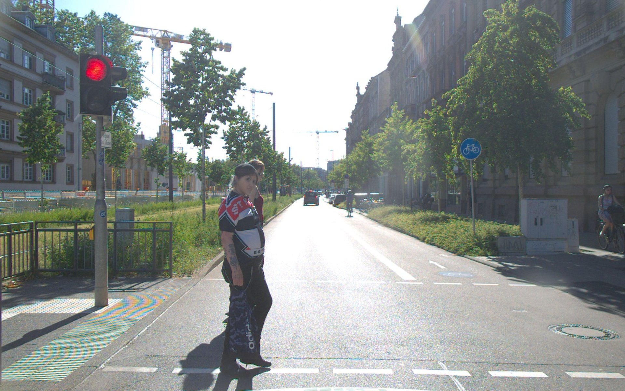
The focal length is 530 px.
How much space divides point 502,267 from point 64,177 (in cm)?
5135

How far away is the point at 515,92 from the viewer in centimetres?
1521

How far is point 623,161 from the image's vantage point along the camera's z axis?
58.2 ft

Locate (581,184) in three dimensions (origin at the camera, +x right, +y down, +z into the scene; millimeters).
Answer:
(10240, -304, 20407)

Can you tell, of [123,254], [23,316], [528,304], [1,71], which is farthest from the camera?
[1,71]

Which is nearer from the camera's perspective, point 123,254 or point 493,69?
point 123,254

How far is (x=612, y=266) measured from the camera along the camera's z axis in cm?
1132

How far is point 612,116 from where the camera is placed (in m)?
19.0

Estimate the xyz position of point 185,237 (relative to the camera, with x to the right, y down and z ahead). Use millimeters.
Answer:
(-3245, 1039, 12873)

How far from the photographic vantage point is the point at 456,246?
15167 millimetres

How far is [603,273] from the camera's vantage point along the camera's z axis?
1046 cm

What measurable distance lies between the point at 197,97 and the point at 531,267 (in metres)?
10.4

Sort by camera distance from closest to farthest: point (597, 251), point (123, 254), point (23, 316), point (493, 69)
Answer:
1. point (23, 316)
2. point (123, 254)
3. point (597, 251)
4. point (493, 69)

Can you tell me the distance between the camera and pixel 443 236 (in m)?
17.5

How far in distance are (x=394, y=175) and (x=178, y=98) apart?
51636 millimetres

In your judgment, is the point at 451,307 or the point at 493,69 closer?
the point at 451,307

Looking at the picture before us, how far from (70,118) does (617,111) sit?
52.0 meters

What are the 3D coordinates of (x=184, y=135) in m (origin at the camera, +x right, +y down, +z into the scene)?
(-4.23, -1.73, 16.72)

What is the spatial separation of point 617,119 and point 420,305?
49.7ft

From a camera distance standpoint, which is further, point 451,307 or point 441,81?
point 441,81

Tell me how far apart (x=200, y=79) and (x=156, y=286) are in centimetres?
900

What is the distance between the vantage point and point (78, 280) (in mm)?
9166

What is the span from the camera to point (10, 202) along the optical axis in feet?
81.0
